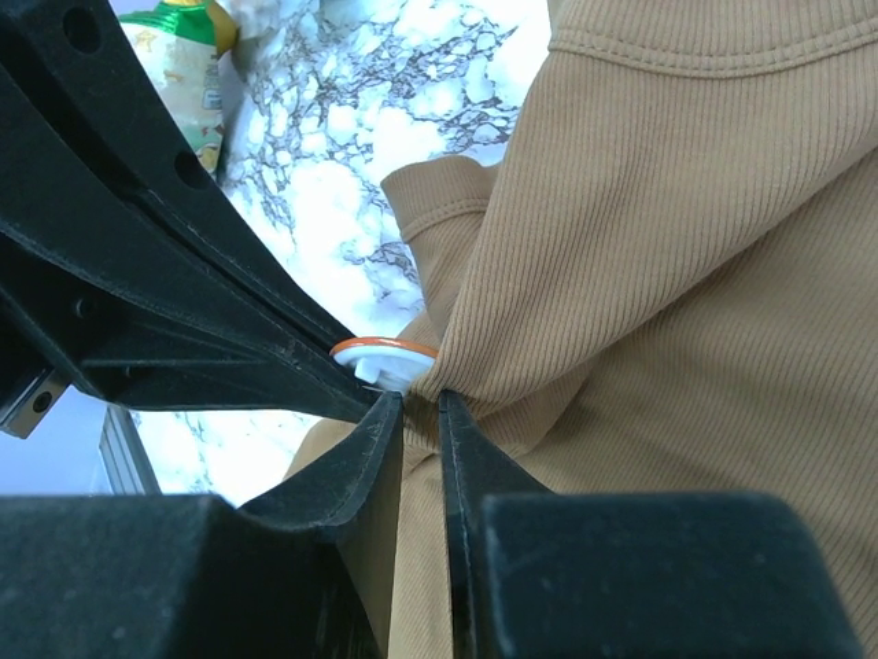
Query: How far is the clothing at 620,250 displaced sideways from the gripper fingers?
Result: Compared with the fingertips, the clothing at 620,250 sits off to the side by 5.3 centimetres to the right.
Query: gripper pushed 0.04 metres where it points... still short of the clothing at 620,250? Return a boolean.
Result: false
